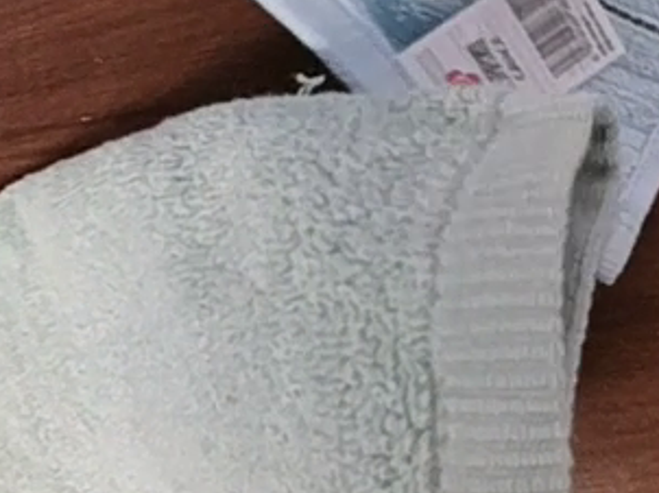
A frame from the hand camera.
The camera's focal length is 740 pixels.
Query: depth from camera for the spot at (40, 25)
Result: About 204 mm.
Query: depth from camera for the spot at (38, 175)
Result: About 198 mm.
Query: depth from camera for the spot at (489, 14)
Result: About 157 mm.
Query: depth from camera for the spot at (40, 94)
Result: About 204 mm.
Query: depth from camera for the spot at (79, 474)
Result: About 194 mm.
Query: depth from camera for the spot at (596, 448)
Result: About 168 mm.
